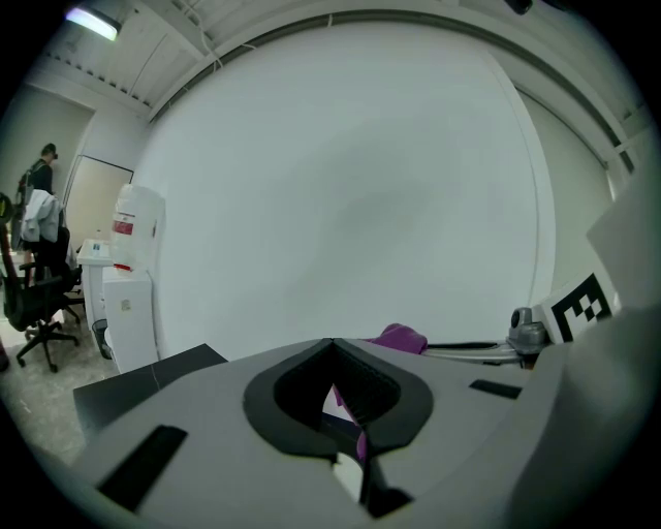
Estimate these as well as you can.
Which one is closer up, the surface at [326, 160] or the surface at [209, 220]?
The surface at [326, 160].

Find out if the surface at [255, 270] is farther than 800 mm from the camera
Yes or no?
No.

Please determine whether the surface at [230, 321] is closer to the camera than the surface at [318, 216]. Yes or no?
No.

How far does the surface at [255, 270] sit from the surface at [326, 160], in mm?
343 mm.

